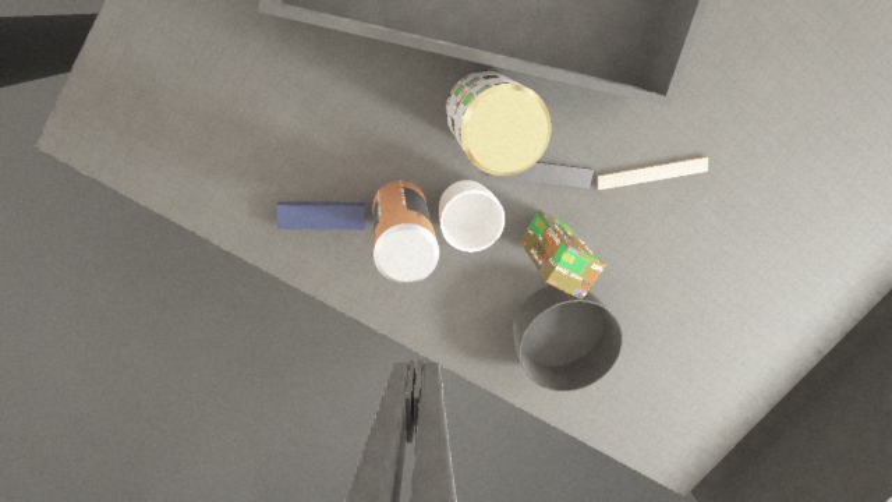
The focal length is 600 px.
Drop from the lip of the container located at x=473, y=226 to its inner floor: 0.04 m
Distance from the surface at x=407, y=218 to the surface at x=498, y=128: 0.10 m
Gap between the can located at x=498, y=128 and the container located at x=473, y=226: 0.03 m
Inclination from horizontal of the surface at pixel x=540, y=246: 90 deg
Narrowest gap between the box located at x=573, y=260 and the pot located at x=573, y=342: 0.03 m
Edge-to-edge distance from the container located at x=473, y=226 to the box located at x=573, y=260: 0.04 m
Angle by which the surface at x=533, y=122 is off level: 0 deg
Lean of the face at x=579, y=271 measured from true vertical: 90 deg
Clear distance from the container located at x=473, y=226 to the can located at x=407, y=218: 0.01 m
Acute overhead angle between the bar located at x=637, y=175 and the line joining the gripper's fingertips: 7 deg
